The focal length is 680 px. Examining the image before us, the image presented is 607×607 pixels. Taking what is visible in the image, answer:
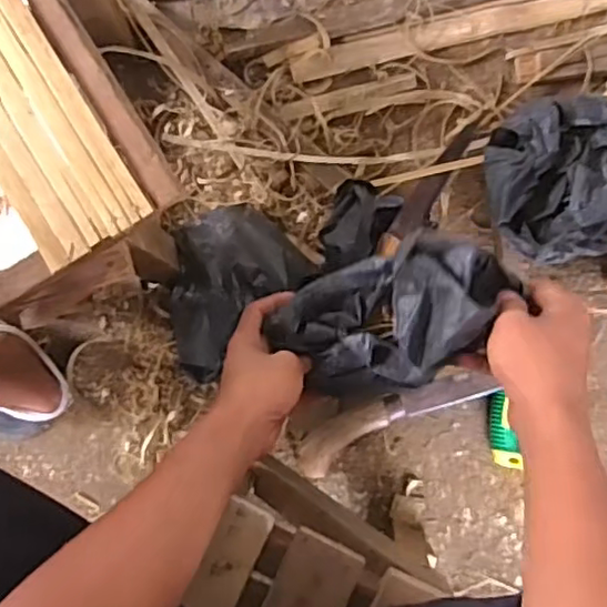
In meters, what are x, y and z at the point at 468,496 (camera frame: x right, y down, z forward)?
(0.184, 0.215, 0.771)

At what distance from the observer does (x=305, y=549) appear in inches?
20.40

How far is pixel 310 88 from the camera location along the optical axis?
2.649ft

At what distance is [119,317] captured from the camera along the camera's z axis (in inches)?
31.08

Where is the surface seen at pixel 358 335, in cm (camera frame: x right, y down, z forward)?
(4.5, 2.6, 56.4)

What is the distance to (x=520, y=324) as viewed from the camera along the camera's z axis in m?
0.481

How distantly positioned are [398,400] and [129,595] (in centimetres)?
43.5

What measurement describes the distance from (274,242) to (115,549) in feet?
1.307

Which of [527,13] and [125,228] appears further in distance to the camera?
[527,13]

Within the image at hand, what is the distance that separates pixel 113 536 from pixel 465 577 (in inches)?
19.68

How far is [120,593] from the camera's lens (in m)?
0.371

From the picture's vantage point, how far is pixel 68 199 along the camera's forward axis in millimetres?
451

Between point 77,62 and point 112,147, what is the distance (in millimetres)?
63

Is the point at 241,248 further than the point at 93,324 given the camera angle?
No

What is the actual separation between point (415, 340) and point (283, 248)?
24.0 cm

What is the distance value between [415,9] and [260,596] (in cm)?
63.7

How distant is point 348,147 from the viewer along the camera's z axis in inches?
31.25

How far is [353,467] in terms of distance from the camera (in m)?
0.774

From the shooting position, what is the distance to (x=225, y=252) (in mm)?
718

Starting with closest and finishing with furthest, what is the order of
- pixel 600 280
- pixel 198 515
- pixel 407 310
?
pixel 198 515, pixel 407 310, pixel 600 280

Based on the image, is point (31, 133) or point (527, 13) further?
point (527, 13)

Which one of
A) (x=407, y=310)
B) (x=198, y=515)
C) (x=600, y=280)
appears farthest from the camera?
(x=600, y=280)

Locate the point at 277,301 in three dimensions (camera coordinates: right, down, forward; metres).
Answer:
(-0.023, -0.002, 0.594)
